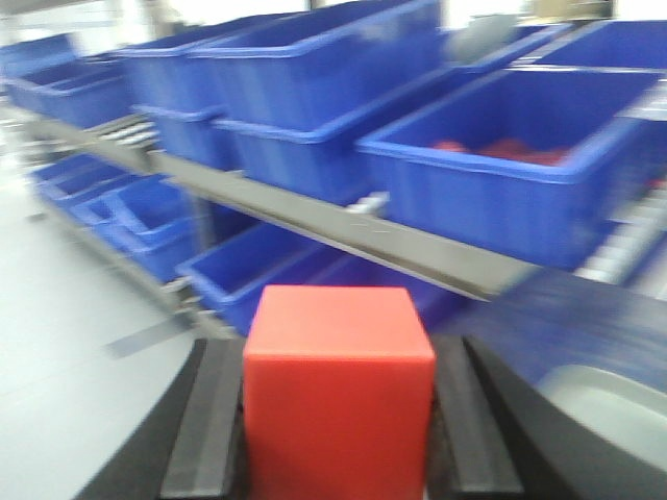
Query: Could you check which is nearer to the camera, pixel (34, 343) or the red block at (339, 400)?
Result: Going with the red block at (339, 400).
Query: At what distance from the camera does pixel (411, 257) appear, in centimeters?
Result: The camera is 93.4 cm from pixel (411, 257).
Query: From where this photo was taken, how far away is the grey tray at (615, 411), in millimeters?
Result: Its depth is about 451 mm.
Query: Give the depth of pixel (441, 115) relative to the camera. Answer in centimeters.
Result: About 98.4 cm from the camera.
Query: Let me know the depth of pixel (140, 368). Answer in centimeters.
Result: 226.8 cm.
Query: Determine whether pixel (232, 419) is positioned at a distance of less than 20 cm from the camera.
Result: yep
